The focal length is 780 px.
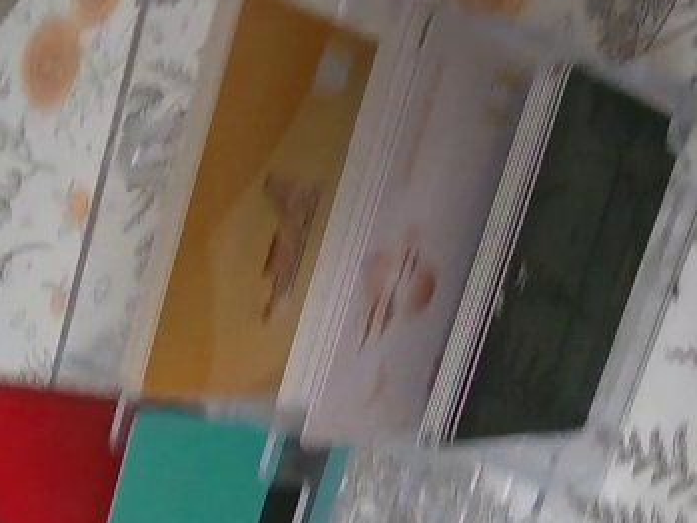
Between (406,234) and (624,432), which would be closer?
(406,234)

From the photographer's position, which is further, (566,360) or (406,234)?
(566,360)

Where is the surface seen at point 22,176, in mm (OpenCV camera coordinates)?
(-144, -37, 352)

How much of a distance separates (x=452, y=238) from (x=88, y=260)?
200 millimetres

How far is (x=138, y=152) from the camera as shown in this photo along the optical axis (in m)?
0.31

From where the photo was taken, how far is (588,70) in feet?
0.53

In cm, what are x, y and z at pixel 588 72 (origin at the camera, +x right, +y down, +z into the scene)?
(5.0, -3.9, 16.2)

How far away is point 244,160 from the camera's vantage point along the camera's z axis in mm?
160

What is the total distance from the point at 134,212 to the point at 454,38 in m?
0.19

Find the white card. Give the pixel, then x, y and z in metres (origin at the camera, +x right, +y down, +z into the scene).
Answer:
[400, 258], at (0.011, -0.001, 0.165)

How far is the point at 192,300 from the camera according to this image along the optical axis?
162 millimetres

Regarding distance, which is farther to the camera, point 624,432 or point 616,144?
point 624,432

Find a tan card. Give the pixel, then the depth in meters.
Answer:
[240,188], 0.161 meters

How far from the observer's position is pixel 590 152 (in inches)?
6.68

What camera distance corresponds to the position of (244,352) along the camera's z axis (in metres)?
0.17

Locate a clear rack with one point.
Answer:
(150,68)

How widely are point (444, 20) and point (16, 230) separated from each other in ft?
0.86

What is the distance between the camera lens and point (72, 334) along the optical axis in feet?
1.08

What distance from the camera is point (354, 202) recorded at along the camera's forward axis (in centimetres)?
15.9

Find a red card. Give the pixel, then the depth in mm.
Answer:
(20, 478), 175 mm

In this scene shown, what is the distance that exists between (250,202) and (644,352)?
110 millimetres
